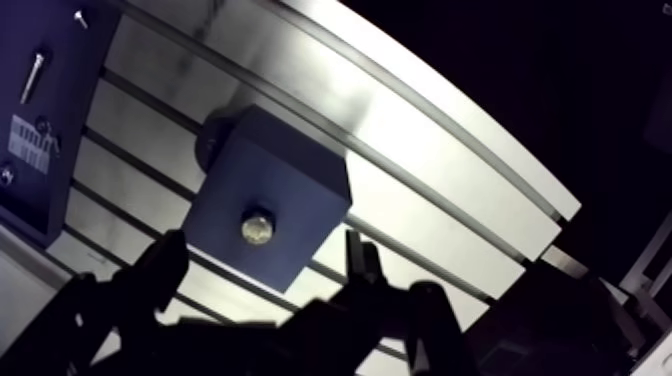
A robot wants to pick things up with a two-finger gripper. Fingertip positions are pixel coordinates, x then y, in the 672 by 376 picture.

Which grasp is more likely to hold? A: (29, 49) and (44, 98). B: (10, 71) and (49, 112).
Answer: B

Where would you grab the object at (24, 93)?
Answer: [[22, 66], [48, 87]]

